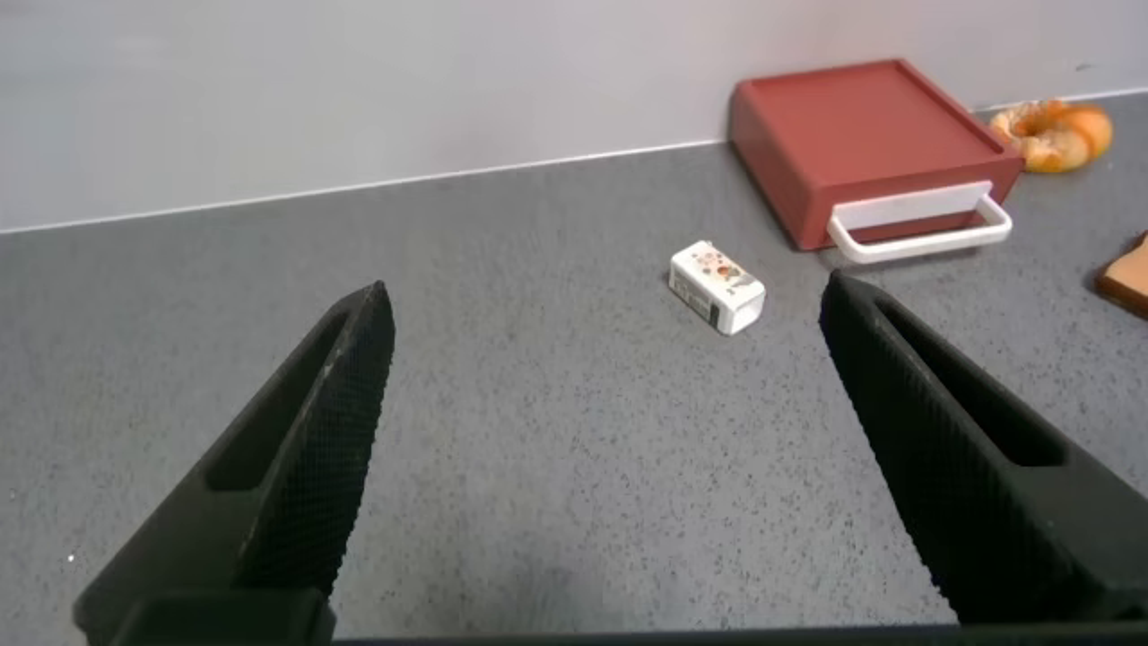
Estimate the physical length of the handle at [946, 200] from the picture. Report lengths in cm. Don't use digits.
sixteen centimetres
